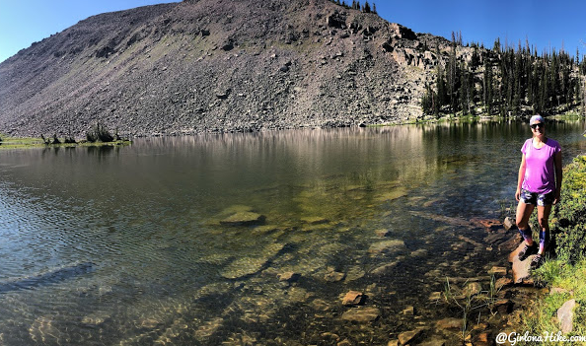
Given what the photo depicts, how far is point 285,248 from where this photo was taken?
12.3 metres

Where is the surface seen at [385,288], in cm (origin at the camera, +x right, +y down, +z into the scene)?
(241, 302, 895)

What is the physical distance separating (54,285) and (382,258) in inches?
401

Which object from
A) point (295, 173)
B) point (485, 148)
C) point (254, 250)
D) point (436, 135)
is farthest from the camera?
point (436, 135)

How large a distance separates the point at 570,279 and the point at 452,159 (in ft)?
88.3

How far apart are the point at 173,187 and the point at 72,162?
104 ft

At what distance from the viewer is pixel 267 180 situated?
26.0m

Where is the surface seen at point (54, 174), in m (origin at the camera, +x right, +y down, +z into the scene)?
(-24.97, 0.22, 34.86)

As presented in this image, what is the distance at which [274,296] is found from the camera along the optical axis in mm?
8985

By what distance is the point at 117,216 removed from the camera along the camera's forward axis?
1799 cm

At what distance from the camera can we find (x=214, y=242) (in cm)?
1345

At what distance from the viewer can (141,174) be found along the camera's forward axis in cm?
3235

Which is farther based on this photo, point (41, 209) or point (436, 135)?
point (436, 135)

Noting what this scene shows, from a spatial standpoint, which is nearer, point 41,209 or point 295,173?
point 41,209

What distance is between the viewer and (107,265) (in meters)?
11.7

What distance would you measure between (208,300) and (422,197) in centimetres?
1331

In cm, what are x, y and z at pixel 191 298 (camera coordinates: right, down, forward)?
(-273, 338, 910)

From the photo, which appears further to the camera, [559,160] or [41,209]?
[41,209]

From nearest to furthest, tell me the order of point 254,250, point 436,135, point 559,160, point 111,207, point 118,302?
point 559,160 → point 118,302 → point 254,250 → point 111,207 → point 436,135

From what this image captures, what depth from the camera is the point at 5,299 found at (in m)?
9.52

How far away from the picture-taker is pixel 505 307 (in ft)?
25.1

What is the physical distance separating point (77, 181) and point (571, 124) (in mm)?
89807

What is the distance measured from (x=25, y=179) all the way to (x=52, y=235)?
73.4ft
